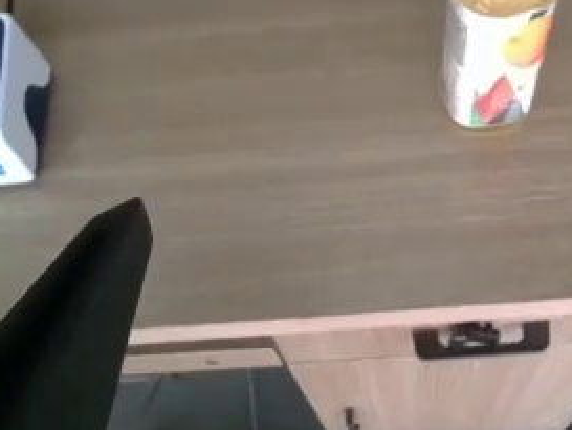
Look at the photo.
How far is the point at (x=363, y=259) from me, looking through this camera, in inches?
18.2
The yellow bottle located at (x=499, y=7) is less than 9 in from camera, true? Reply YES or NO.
NO.
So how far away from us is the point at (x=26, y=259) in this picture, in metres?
0.500
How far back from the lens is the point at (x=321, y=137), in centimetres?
51.7
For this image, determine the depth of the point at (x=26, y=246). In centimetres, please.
50.5
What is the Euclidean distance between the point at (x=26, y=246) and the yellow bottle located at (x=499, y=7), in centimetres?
35.6
